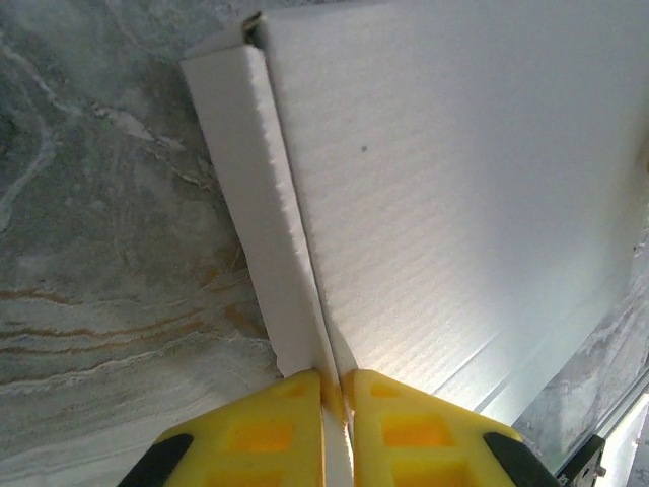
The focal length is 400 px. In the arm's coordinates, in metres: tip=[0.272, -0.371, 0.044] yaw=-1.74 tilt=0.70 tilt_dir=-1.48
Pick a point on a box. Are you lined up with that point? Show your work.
Box: at (431, 175)
Where the gripper would land if it went straight down: (286, 356)
Gap right in the image ≈ 0.036 m
Gap up in the image ≈ 0.048 m
Image right, in the arm's axes = (cos(yaw), sin(yaw)) = (cos(-1.74), sin(-1.74)) = (-0.168, -0.986)
Image up, in the arm's axes = (-sin(yaw), cos(yaw)) = (0.986, -0.168)
Move = gap right × image right + gap up × image up = 0.036 × (-0.168, -0.986) + 0.048 × (0.986, -0.168) = (0.041, -0.044) m
Goal = tip + move = (0.272, -0.371) + (0.041, -0.044) = (0.313, -0.415) m
Distance to move = √(0.041² + (-0.044)²) = 0.060 m
Lined up (within 0.02 m)? 0.060 ≥ 0.02, so no
